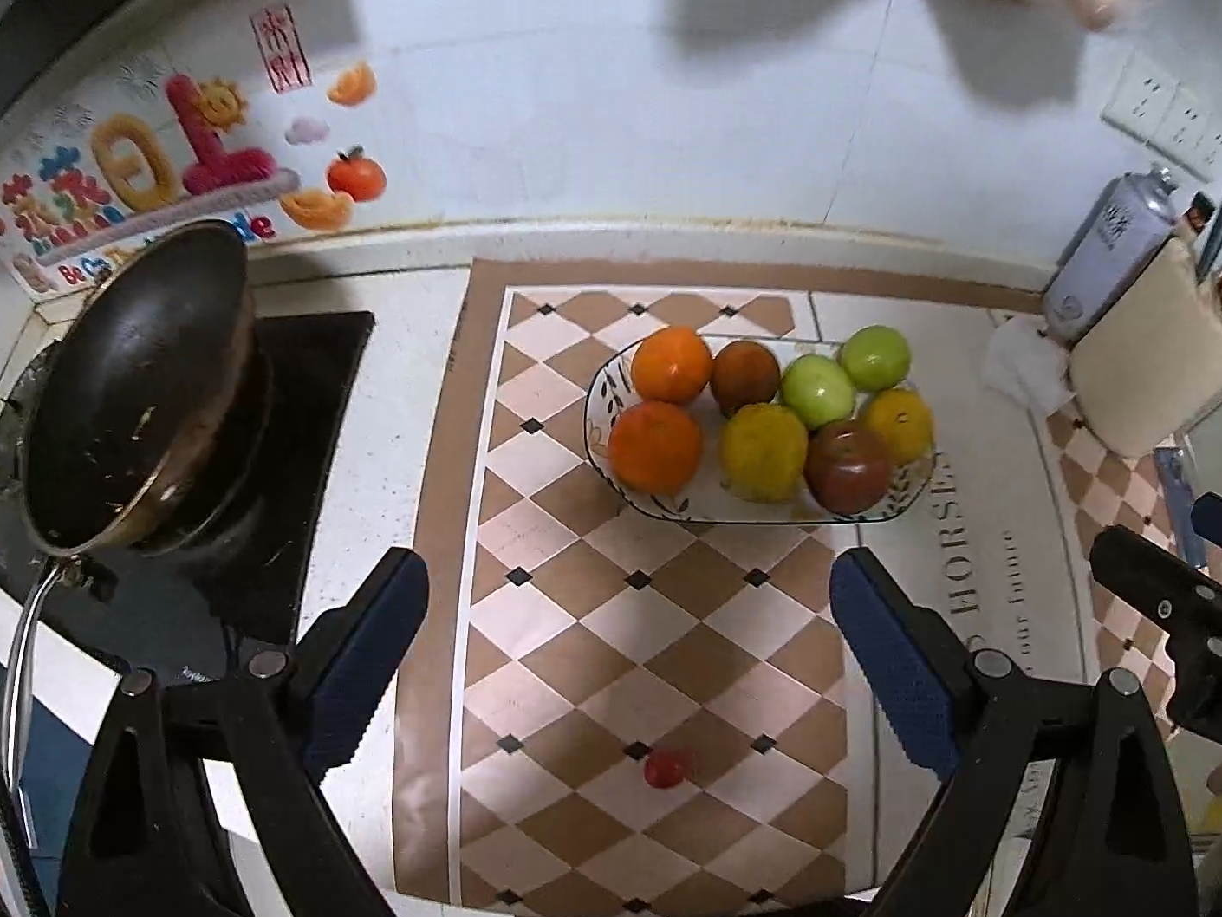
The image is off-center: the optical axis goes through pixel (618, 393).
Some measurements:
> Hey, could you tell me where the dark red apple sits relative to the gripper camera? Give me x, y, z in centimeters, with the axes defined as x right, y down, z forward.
(14.7, 4.3, 32.7)
